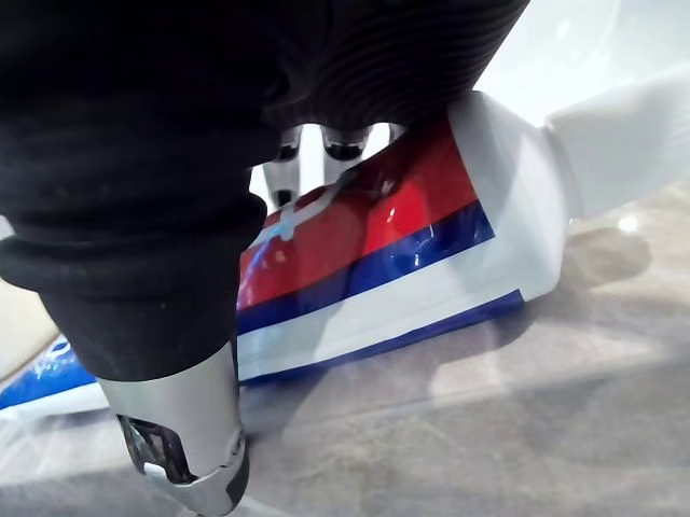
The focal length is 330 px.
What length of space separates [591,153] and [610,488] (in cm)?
7.7

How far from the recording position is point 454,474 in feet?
0.286

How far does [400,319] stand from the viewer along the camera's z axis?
79mm

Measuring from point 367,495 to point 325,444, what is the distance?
18 millimetres

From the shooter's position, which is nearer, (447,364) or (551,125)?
(551,125)

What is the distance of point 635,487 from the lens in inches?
2.86

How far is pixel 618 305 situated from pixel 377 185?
0.247ft

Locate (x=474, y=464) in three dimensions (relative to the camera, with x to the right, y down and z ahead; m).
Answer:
(0.037, 0.052, 0.087)

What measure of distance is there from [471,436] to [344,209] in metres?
0.071

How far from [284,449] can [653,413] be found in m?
0.092

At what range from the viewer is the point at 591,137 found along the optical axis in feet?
0.222

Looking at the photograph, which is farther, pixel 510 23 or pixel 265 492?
pixel 265 492

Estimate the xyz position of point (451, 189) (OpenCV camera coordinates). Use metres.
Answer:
(0.025, -0.017, 0.071)

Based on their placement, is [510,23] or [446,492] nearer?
[510,23]

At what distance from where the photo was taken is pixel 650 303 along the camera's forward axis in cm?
8.8

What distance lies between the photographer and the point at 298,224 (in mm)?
88

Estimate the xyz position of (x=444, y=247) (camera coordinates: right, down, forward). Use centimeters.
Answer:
(2.4, -0.5, 7.3)

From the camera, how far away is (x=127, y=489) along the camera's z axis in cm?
11.3

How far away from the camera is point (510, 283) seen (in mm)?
70

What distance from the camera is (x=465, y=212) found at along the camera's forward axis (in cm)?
7.1
